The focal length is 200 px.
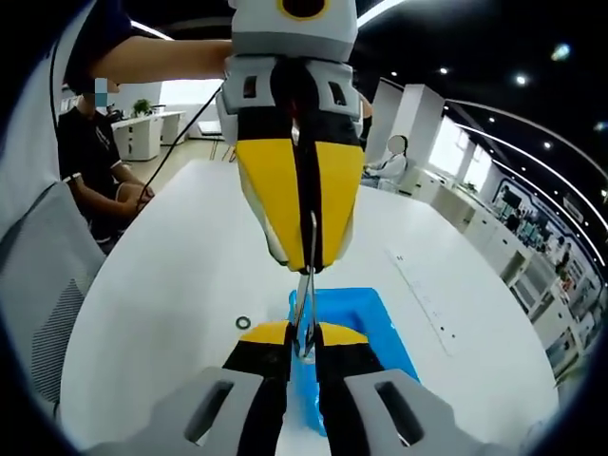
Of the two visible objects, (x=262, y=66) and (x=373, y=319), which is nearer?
(x=262, y=66)

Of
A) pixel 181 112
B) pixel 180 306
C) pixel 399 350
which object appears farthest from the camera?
pixel 181 112

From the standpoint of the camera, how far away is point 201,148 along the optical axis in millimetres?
3191

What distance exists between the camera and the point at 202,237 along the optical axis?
1.077 feet

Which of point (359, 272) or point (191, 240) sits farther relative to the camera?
point (359, 272)

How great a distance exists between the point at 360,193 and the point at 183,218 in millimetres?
613

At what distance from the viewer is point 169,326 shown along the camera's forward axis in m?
0.182

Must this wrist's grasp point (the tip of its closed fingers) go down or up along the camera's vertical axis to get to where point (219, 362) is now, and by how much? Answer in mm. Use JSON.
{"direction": "down", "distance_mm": 81}

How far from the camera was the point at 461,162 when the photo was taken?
3967 millimetres

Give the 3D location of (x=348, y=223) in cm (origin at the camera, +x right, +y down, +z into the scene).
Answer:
(1.6, -0.3, 7.3)

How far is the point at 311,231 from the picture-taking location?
72mm

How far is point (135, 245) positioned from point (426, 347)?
51.5 centimetres

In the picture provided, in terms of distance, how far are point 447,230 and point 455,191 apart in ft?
7.827

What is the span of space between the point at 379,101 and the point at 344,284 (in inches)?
184.12

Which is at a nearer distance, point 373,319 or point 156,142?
point 373,319

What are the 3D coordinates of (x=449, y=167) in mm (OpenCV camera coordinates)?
(3723, -1661, 4014)

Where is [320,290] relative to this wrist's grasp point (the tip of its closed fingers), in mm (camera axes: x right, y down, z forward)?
(14, 8, 108)

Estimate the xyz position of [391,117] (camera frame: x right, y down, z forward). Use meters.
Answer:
(1.973, -2.622, 3.746)

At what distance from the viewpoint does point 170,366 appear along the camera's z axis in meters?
0.143

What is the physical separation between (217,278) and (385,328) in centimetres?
23.9

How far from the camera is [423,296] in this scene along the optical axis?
33.9cm

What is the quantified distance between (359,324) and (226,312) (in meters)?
0.183

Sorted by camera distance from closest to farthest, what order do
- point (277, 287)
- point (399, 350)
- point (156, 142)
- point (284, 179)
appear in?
point (284, 179) → point (399, 350) → point (277, 287) → point (156, 142)

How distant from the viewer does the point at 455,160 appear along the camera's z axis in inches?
154.55

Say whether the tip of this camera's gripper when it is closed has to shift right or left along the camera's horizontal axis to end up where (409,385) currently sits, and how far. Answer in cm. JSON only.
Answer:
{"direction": "right", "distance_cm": 3.0}

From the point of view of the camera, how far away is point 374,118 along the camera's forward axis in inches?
148.26

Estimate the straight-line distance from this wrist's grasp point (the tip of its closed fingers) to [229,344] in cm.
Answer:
13.3
